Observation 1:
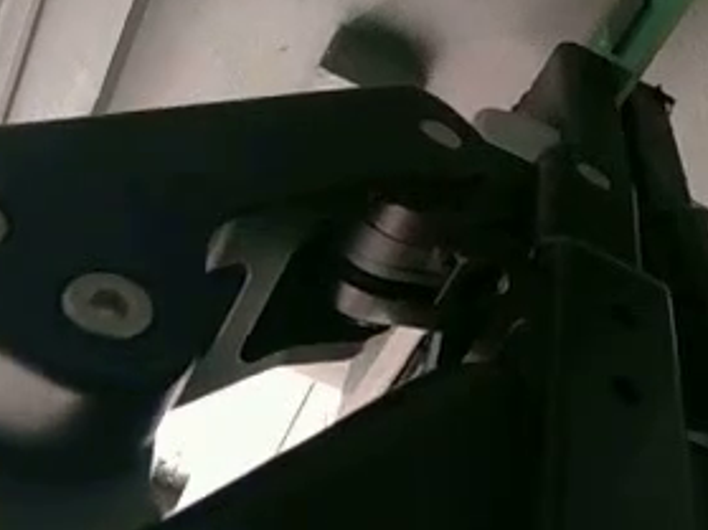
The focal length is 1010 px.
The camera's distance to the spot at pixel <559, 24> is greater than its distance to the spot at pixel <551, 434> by 3.2 inches.
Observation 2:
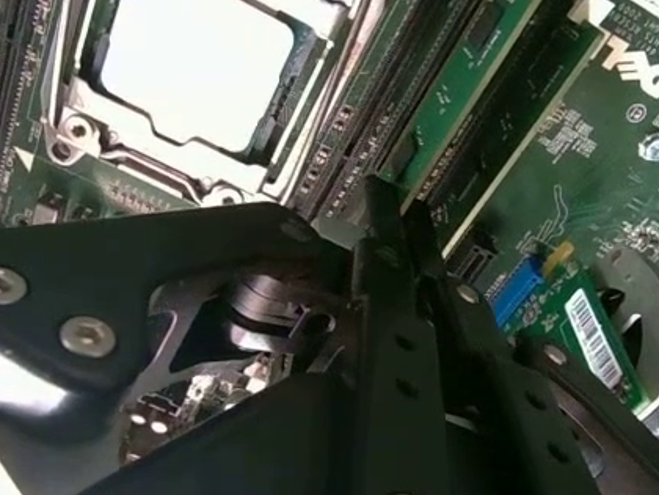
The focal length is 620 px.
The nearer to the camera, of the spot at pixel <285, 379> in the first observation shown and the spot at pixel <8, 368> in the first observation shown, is the spot at pixel <8, 368> in the first observation shown.
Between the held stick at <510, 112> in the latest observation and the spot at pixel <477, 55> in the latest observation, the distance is 0.6 inches.
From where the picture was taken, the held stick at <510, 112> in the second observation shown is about 6.1 inches away.
